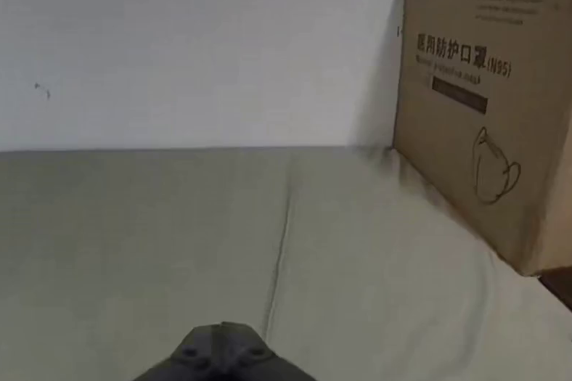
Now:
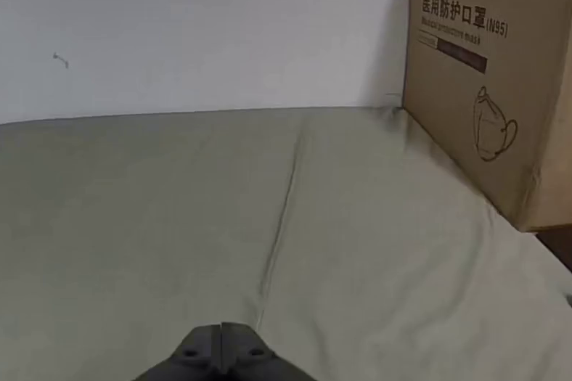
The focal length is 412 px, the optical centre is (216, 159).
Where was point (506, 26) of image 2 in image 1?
[509, 66]
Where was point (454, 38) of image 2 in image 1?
[452, 78]
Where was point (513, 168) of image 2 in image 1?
[515, 211]
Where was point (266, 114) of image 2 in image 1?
[255, 153]
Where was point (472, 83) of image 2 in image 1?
[471, 124]
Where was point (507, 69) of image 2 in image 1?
[509, 110]
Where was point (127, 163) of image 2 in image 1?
[110, 202]
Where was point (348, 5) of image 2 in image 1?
[341, 42]
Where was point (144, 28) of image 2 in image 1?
[131, 60]
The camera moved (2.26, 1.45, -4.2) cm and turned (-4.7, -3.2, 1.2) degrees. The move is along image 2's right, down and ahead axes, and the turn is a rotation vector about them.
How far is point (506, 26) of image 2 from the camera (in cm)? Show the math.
Same point in image 1: (509, 66)
Lens distortion: too large to triangulate
Estimated depth ~ 54.4 cm
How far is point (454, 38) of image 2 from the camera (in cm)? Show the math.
Same point in image 1: (452, 78)
Lens distortion: too large to triangulate
Estimated depth ~ 73.3 cm
